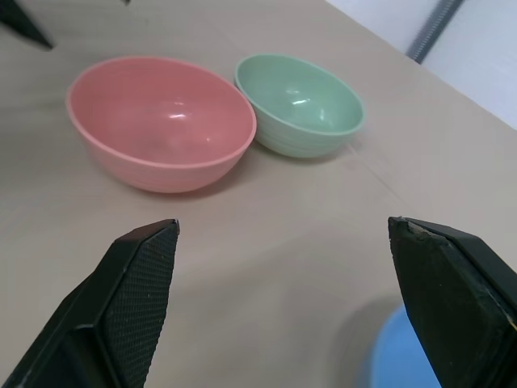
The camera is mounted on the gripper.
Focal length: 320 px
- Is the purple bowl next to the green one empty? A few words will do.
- It's pink, not purple, and it's empty.
- I need the actual distance from the pink bowl at <162, 122> to the green bowl at <299, 102>, not the on-screen one. Answer in cm.
- 16.7 cm
- is the pink bowl at <162, 122> over 29 cm wide
Answer yes or no.
- No
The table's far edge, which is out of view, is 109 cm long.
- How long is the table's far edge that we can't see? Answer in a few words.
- 109 cm
- Depth reading at the green bowl at <299, 102>? Answer in cm.
- 37.8 cm
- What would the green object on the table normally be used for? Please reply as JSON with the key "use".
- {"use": "holding food"}
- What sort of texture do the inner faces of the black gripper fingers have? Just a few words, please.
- Fine ridges
